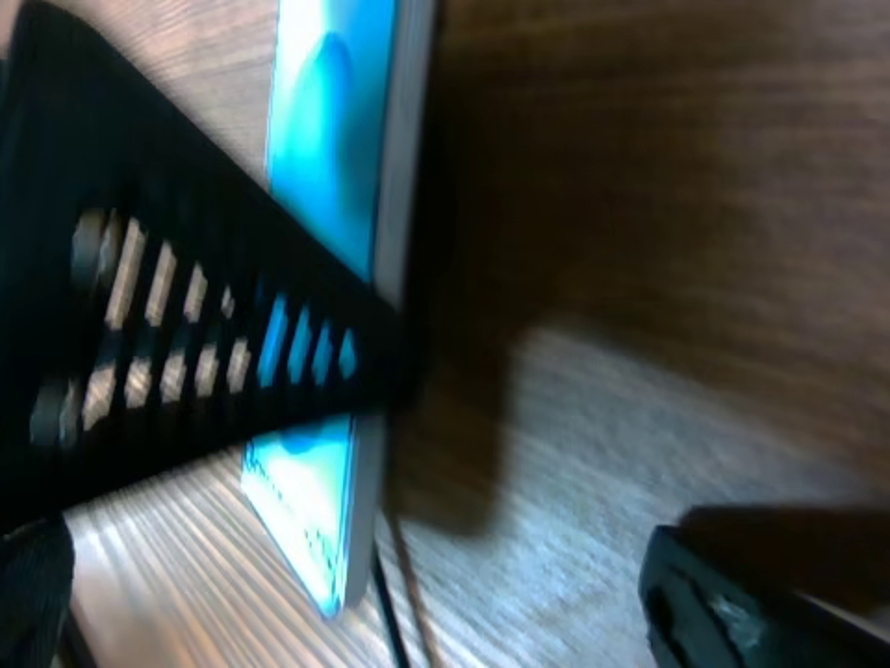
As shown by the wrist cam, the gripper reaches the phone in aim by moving up.
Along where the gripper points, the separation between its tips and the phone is 2.5 in.
